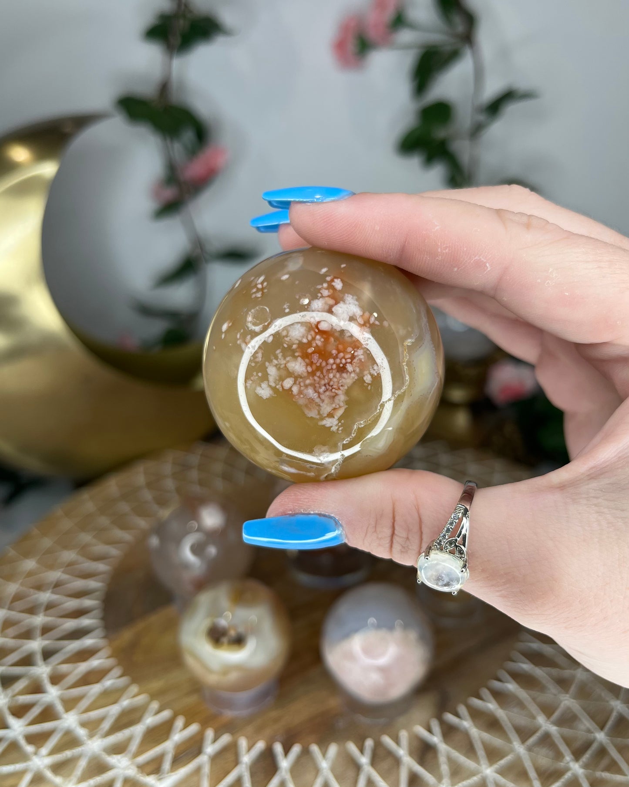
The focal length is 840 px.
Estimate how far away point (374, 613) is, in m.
0.28
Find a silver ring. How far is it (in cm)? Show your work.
Location: (449, 549)
Opposite edges: (435, 589), (472, 481)
Size in pixels = √((472 − 435)² + (589 − 481)²) = 114 px
True size ≈ 2.6 cm
Distance from the camera = focal length × true size ÷ size in pixels = 840 × 2.6 ÷ 114 = 19.2 cm
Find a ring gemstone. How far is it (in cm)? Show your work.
Location: (442, 571)
Opposite edges: (418, 562), (465, 580)
Size in pixels = √((465 − 418)² + (580 − 562)²) = 50 px
True size ≈ 1.1 cm
Distance from the camera = focal length × true size ÷ size in pixels = 840 × 1.1 ÷ 50 = 18.5 cm
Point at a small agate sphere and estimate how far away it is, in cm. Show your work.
Location: (324, 364)
Opposite edges: (203, 364), (442, 366)
Size in pixels = √((442 − 203)² + (366 − 364)²) = 239 px
True size ≈ 5.6 cm
Distance from the camera = focal length × true size ÷ size in pixels = 840 × 5.6 ÷ 239 = 19.7 cm
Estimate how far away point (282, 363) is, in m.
0.20
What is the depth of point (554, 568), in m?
0.19
